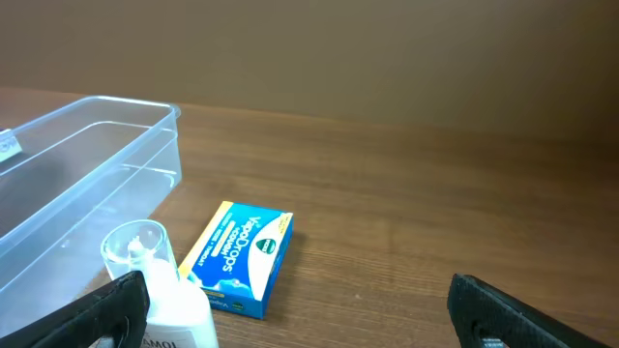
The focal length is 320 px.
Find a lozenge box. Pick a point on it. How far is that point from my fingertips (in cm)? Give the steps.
Where the fingertips would meet: at (305, 288), depth ≈ 9.5 cm
Lozenge box: at (230, 264), depth ≈ 27.7 cm
Forward = object depth − fingertip depth = 27.7 − 9.5 = 18.2 cm
Right of the fingertips ≈ -6.7 cm
Down from the fingertips ≈ 4.6 cm
Total distance = √(forward² + right² + down²) = √(18.2² + (-6.7)² + 4.6²) = 19.9 cm
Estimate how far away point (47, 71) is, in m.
0.641
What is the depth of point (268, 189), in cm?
42.0
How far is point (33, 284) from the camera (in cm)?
22.5
